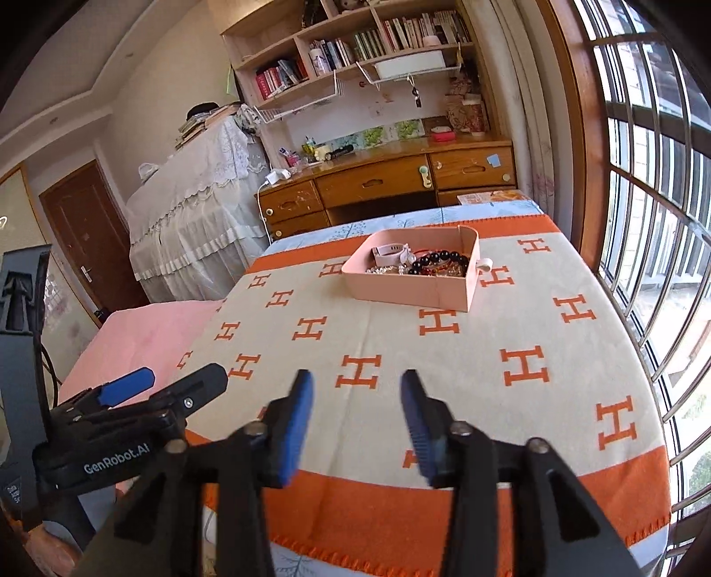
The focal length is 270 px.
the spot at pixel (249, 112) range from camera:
107.7 cm.
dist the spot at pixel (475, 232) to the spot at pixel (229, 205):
127.6 cm.
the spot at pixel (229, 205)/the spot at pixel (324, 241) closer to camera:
The spot at pixel (324, 241).
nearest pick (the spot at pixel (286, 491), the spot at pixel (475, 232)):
The spot at pixel (286, 491).
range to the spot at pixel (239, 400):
30.7 cm.
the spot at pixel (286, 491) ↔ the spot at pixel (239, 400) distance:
14.4 cm.
